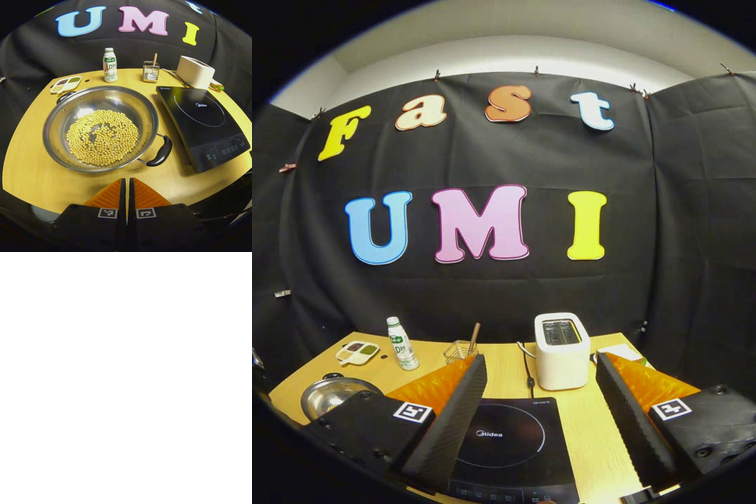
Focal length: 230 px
Between pixel (x=587, y=405) and pixel (x=537, y=205), the one lying at greater depth is pixel (x=537, y=205).
In this image, the depth of pixel (x=580, y=218) is roughly 870 millimeters.
Measured in 3D, the distance from pixel (x=537, y=205) to pixel (x=661, y=311) is 790 millimeters.
The distance between the lens and pixel (x=632, y=401) is 66 millimeters.
The depth of pixel (x=661, y=311) is 823 millimeters.
The range from the camera to pixel (x=531, y=230) is 881 millimeters.
In camera coordinates, pixel (x=534, y=136) has a depth of 855 millimeters.
